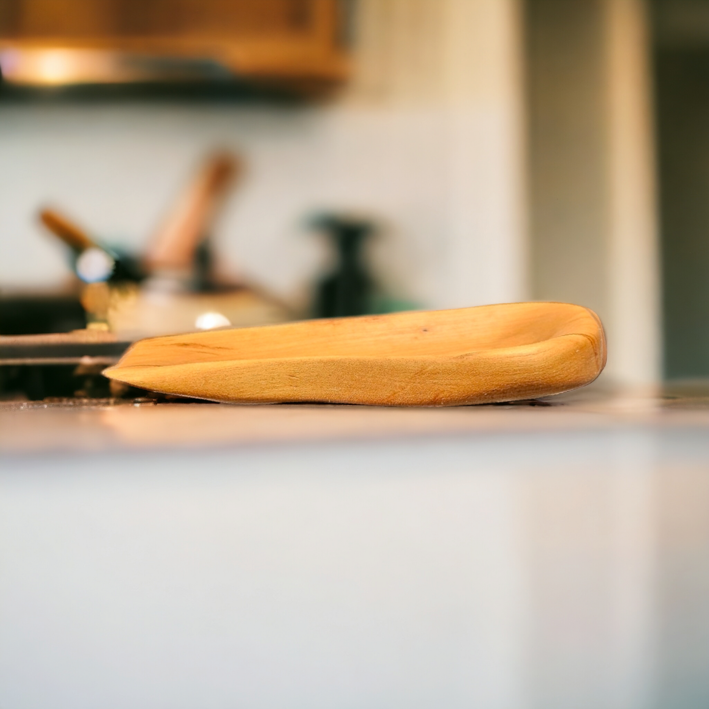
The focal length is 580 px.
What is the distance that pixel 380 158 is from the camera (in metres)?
1.11

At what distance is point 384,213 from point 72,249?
1.89 ft

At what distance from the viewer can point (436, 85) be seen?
113cm

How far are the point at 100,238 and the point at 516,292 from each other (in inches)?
30.9

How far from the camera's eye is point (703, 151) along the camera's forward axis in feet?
3.87

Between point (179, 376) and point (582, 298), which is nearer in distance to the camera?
point (179, 376)

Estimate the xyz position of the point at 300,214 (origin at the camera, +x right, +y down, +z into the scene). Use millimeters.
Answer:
(-101, -262, 1080)

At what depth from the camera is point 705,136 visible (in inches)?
46.3

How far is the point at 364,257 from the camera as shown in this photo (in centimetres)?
111

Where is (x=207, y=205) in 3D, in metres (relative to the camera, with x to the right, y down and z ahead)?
(-0.27, -0.27, 1.05)

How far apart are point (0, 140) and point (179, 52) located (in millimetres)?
361

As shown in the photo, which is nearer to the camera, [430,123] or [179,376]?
[179,376]

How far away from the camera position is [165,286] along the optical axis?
40.9 inches

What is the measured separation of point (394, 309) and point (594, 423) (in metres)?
0.90

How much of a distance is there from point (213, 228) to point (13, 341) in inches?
28.2

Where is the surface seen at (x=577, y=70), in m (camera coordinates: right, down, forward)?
(0.44, -0.56, 1.15)

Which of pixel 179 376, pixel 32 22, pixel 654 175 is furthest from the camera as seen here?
pixel 654 175

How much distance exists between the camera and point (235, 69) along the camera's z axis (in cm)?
100

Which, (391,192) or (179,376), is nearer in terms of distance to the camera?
(179,376)

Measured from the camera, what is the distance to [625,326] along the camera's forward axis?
3.79 ft

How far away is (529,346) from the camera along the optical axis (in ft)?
0.84

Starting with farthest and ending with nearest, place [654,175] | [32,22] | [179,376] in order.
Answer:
[654,175] > [32,22] > [179,376]

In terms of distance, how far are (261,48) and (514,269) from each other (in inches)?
24.0
